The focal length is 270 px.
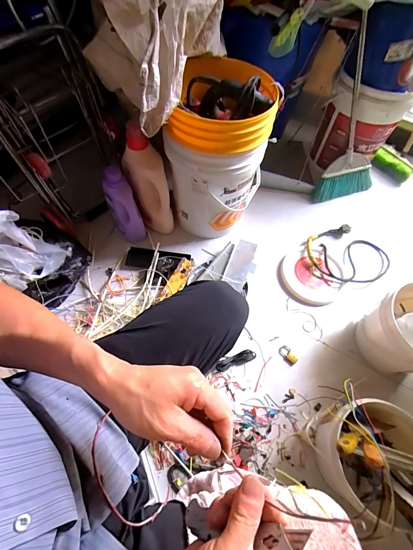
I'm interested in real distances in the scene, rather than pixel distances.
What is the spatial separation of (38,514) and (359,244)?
3.759ft

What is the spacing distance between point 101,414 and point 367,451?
53.3 centimetres

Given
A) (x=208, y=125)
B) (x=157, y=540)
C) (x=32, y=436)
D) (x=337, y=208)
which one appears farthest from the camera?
(x=337, y=208)

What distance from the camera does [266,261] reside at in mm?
959

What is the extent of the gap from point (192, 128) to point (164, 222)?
39.1 cm

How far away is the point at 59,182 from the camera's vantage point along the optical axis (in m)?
0.88

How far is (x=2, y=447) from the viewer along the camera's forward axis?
0.23 metres

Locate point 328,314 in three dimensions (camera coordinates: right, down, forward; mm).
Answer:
(404, 130, 898)

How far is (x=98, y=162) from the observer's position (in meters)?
1.03

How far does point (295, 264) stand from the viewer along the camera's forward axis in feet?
3.21

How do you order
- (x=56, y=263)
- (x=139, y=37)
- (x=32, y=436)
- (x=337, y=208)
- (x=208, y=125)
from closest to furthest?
(x=32, y=436)
(x=139, y=37)
(x=208, y=125)
(x=56, y=263)
(x=337, y=208)

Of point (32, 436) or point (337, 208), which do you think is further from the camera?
point (337, 208)

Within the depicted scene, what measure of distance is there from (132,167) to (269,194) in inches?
22.14

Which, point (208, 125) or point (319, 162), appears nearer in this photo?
point (208, 125)

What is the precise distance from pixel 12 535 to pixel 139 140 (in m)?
0.82

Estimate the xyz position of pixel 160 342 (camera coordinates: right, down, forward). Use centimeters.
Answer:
(-7.5, 10.9, 44.2)

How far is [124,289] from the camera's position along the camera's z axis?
2.958ft

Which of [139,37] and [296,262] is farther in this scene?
[296,262]

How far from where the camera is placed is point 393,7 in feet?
2.50

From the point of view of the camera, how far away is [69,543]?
0.842ft

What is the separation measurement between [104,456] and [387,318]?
2.328 feet

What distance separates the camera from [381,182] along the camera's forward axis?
4.030 ft

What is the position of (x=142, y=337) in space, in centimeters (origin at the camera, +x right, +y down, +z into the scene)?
(-10.4, 10.2, 44.2)
